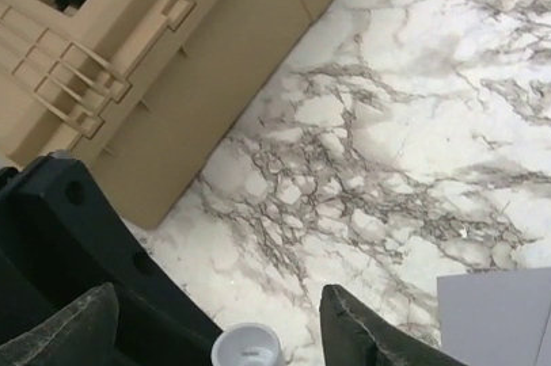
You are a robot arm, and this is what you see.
how far is the envelope near (x=527, y=327) in front of gripper along the direction its pointing
In centimeters, please. Number only. -> 11.8
How far should the hand move laterally to line up with the envelope near (x=527, y=327) in centimeters? Number only. Positive means left. -> -22.5
How far is the glue stick near (x=247, y=353) from the end effector fingertips in centimeters? Number only. -> 1.9
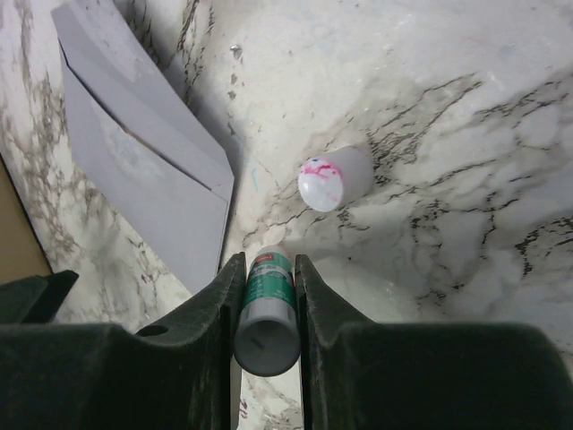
how far is the envelope near (x=138, y=142) in front of gripper along the direction its pointing
In centimeters, please. Number only. -> 10.8
How far should the hand move laterally to line up with the envelope near (x=138, y=142) in centimeters? Number only. Positive means left. -> 9.5
